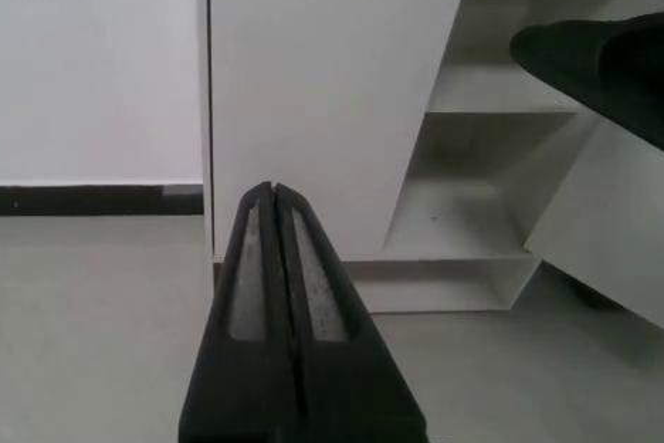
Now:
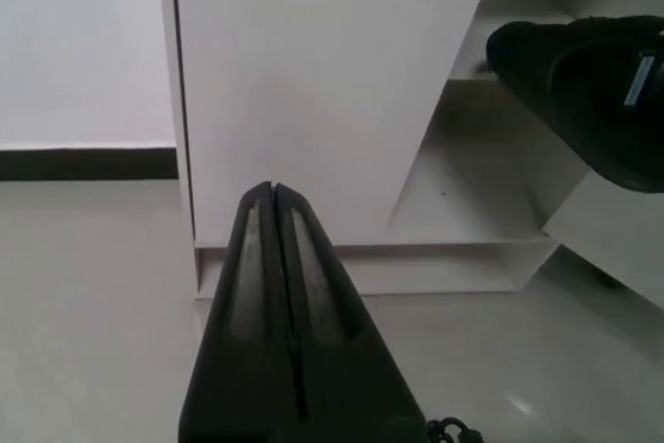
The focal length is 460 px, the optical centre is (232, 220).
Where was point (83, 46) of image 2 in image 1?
[116, 93]
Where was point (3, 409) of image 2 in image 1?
[35, 414]
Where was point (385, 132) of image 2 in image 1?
[378, 154]
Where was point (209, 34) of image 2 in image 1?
[236, 71]
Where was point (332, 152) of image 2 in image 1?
[335, 172]
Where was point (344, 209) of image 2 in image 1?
[346, 225]
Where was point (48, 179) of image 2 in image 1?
[76, 213]
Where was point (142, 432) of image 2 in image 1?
[165, 434]
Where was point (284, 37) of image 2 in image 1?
[295, 74]
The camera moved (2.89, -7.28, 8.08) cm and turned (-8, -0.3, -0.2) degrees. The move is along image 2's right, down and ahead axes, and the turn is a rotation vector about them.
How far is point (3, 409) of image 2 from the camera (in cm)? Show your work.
In image 1: (35, 414)
Lens distortion: small
Corrected for the turn = (35, 414) rotated by (8, 0.3, 0.2) degrees = (46, 341)
Disparity in y = 341 - 409 = -68 px
Pixels from centre = 341 - 220 = 121 px
Depth = (focal length · move down - pixels from centre · move ahead) / disparity = (460 · (-7.28) - 121 · 8.08) / (-68) = (-3348.8 - 977.68) / (-68) = -4326.48 / (-68) = 63.6 cm
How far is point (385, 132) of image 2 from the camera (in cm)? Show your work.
In image 1: (378, 154)
Lens distortion: small
Corrected for the turn = (378, 154) rotated by (8, 0.3, 0.2) degrees = (386, 87)
Disparity in y = 87 - 132 = -45 px
Pixels from centre = 87 - 220 = -133 px
Depth = (focal length · move down - pixels from centre · move ahead) / disparity = (460 · (-7.28) - (-133) · 8.08) / (-45) = (-3348.8 - (-1074.64)) / (-45) = -2274.16 / (-45) = 50.5 cm
